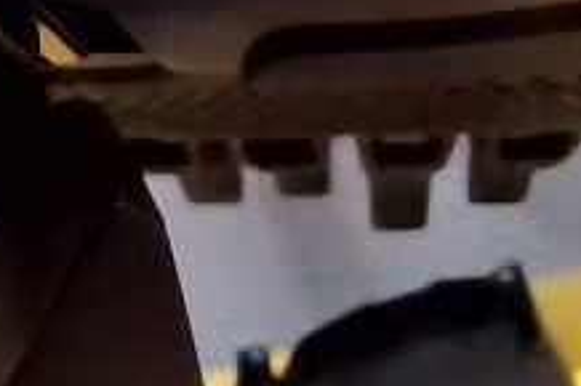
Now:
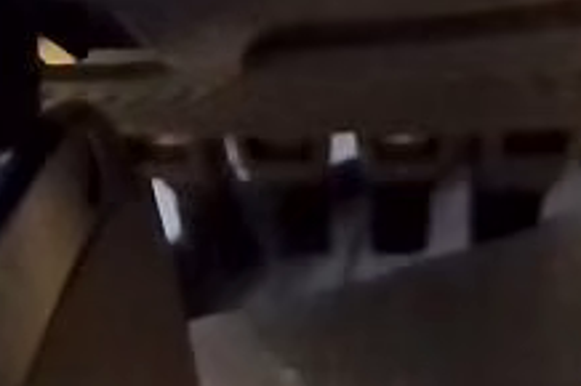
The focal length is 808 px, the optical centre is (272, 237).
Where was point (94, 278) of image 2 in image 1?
on the gripper
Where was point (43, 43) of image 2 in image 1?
on the gripper
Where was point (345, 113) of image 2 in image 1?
on the gripper
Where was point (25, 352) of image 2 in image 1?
on the gripper
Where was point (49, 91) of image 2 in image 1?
on the gripper
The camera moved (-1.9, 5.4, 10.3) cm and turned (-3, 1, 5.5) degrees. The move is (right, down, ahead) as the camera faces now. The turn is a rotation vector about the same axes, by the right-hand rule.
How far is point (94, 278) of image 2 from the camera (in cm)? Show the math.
In image 1: it moves with the camera, so can't triangulate
Depth by eye ≈ 6.2 cm
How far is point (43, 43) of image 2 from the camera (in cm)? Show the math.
In image 1: it moves with the camera, so can't triangulate
Depth by eye ≈ 6.5 cm
